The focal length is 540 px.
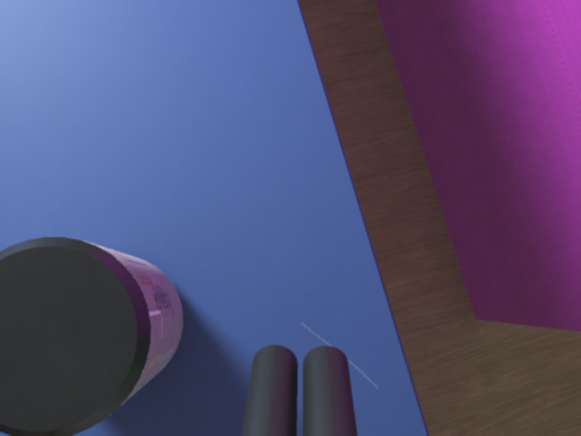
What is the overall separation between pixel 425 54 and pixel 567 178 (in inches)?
16.57

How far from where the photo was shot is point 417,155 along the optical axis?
45.23 inches

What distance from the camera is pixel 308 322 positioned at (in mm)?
313

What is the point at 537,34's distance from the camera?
68.1 cm

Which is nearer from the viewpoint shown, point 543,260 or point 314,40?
point 543,260

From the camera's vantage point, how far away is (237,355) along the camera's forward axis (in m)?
0.31

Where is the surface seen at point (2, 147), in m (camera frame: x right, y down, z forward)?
(-0.167, -0.041, 0.313)

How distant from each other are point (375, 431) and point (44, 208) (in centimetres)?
22.8

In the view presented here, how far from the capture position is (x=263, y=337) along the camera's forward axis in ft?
1.01

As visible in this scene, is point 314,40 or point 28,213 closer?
point 28,213

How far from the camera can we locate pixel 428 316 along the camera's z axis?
110.3 cm

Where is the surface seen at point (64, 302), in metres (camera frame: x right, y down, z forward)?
(-0.083, 0.031, 0.198)

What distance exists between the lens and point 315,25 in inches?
46.15

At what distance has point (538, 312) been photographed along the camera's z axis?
2.815ft

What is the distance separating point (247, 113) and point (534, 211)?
1.996 feet

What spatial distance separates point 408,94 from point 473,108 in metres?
0.27

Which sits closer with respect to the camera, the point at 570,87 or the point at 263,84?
the point at 263,84
